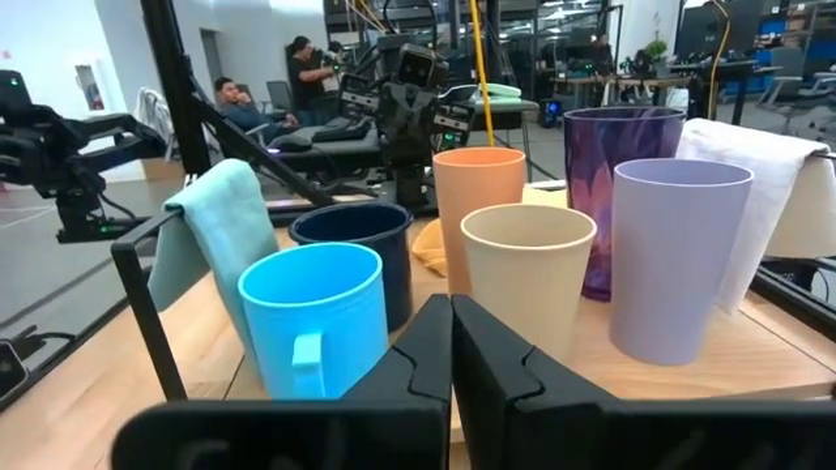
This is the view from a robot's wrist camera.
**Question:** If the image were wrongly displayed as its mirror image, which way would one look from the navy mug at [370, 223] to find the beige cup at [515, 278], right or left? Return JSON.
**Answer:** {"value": "left"}

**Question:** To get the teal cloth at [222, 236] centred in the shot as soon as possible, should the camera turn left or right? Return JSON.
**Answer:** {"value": "left"}

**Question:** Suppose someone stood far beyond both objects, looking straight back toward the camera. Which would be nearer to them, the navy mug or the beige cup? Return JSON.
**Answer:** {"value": "the navy mug"}

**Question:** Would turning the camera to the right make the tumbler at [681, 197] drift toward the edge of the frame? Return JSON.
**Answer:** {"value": "no"}

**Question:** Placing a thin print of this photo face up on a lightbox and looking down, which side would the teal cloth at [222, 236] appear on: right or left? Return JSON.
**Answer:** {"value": "left"}

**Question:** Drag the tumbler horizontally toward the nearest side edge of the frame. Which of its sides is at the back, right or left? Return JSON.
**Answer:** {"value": "left"}

